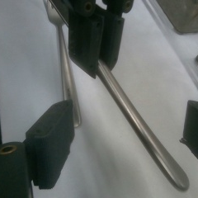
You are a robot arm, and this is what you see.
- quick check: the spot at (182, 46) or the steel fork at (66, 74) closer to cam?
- the steel fork at (66, 74)
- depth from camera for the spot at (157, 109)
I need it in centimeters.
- 19.1cm
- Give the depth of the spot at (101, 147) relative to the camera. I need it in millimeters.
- 160mm
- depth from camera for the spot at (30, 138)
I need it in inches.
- 2.6in
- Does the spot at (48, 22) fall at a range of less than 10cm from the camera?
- no
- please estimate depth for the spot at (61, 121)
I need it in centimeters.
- 7.8cm
